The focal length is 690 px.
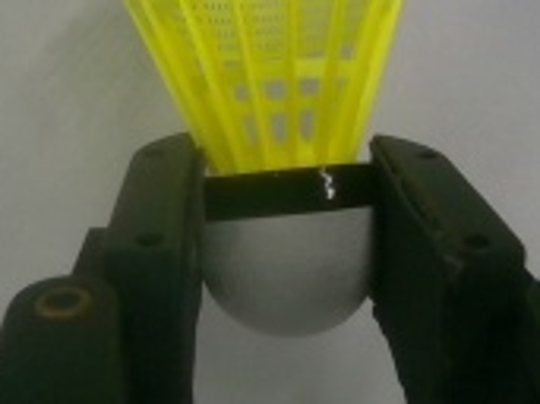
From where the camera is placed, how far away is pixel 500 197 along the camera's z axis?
0.17 meters

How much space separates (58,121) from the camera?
133mm

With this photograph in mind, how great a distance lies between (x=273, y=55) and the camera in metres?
0.08

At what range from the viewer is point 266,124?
8.1 cm

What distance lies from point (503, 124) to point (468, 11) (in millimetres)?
32

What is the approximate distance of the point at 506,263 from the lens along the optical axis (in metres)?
0.07

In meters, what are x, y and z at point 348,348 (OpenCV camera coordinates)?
(0.016, 0.029, 0.142)

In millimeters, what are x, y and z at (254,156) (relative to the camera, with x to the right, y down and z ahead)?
(-2, -6, 83)

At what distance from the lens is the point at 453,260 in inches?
2.67

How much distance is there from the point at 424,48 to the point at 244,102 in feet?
0.34

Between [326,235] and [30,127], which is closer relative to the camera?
[326,235]

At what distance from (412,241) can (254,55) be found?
2.7 centimetres

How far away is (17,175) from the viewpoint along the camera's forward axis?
127 mm

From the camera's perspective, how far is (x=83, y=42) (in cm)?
13.9

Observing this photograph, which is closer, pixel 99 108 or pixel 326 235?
pixel 326 235

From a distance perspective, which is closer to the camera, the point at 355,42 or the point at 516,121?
the point at 355,42
